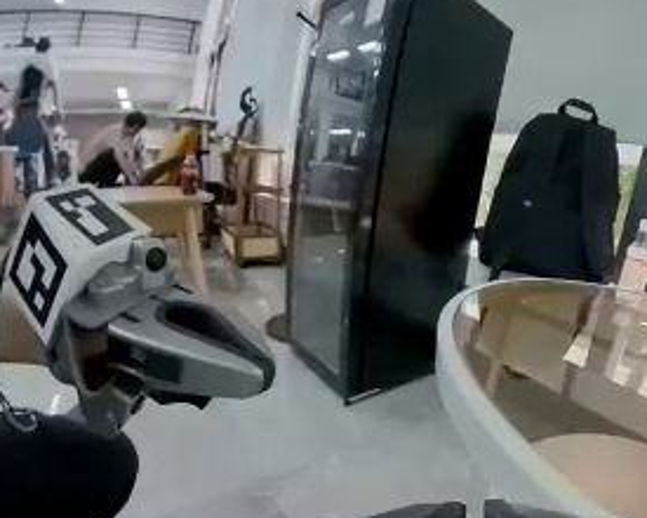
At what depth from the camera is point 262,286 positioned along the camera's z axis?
1.960 metres

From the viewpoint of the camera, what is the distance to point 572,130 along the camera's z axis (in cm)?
79.0

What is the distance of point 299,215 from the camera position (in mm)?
1100

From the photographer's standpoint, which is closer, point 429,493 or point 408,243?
point 429,493

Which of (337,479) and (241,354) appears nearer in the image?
(241,354)

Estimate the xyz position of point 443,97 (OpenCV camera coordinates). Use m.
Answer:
(0.264, -0.404, 0.830)

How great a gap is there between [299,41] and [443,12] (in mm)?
2418

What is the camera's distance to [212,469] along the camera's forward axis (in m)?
0.697

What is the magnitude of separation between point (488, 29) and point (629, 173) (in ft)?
1.838

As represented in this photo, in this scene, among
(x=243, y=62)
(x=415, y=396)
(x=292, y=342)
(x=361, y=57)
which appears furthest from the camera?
(x=243, y=62)

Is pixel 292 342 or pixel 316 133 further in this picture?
pixel 292 342

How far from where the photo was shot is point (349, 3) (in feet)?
2.893

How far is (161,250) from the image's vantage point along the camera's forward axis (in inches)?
10.90

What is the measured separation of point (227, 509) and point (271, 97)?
2839 millimetres

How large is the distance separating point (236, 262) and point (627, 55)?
220.0 cm

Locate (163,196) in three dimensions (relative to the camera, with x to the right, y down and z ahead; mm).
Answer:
(-568, -223, 1346)

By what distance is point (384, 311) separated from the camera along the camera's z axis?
2.963 feet

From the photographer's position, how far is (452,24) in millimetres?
783

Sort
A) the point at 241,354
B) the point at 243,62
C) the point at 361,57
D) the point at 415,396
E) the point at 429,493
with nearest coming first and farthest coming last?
the point at 241,354 → the point at 429,493 → the point at 361,57 → the point at 415,396 → the point at 243,62

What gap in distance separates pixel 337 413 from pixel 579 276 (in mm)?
709

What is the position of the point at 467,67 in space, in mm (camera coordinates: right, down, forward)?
(324, -506, 837)

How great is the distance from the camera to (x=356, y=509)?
573 millimetres

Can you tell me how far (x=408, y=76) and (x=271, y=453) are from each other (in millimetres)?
874
